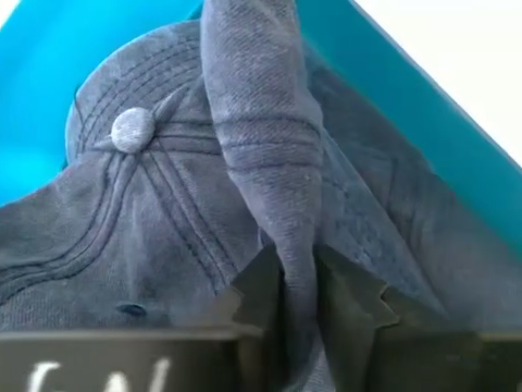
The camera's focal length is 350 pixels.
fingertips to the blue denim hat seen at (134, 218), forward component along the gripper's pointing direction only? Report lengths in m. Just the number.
0.016
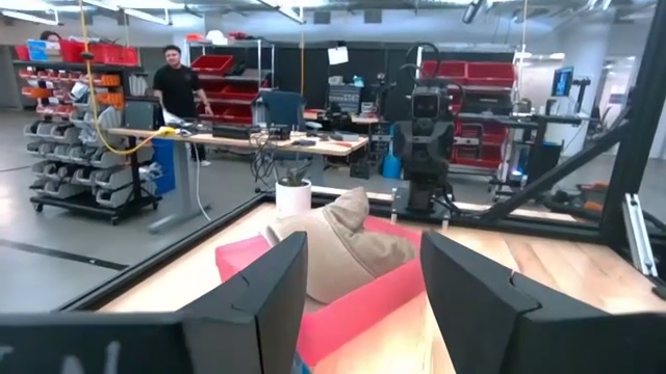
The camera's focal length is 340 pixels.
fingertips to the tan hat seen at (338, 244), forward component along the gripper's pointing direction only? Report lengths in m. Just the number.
0.272
